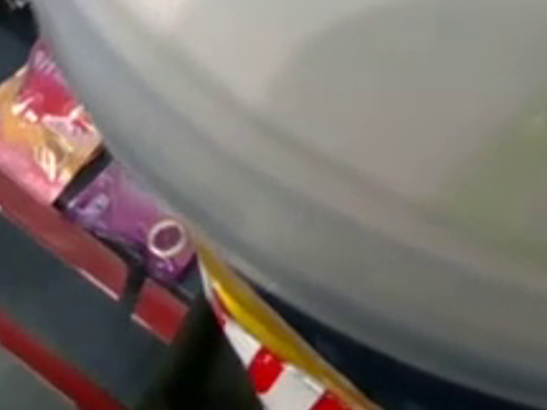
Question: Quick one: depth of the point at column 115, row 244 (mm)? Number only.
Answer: 685

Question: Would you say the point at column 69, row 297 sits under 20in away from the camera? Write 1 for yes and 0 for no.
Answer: 0

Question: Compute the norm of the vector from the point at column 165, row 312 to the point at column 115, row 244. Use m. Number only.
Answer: 0.067

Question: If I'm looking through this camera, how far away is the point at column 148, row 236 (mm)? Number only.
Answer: 679

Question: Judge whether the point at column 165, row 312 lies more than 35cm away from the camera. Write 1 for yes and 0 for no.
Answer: 1

